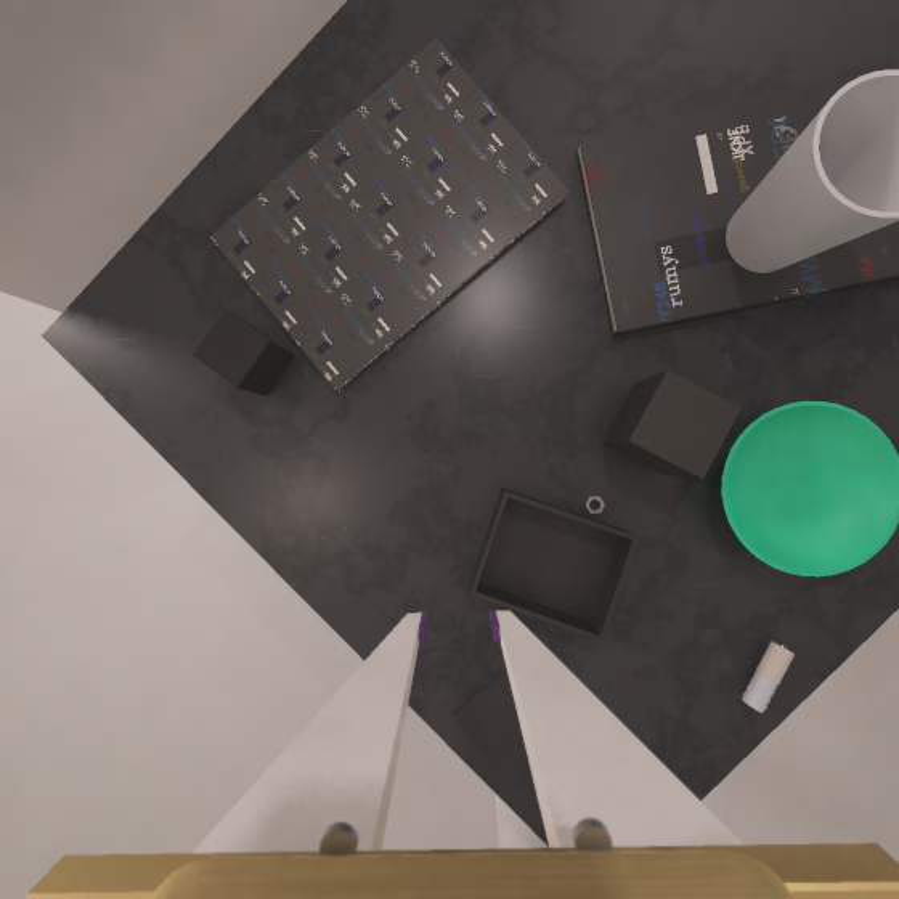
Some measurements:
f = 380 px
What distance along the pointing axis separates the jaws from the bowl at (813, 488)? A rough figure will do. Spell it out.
Fourteen centimetres.
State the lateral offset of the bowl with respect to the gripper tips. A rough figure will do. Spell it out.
Right twenty-seven centimetres.
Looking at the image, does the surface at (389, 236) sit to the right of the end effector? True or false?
False.
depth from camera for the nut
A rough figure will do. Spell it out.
Thirty centimetres.
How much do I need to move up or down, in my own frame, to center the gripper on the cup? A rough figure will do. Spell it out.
Up twenty-one centimetres.
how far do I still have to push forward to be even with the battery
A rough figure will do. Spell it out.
Thirteen centimetres.
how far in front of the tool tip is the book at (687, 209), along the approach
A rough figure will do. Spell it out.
Fourteen centimetres.
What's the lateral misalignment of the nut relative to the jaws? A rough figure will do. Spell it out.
Right eleven centimetres.
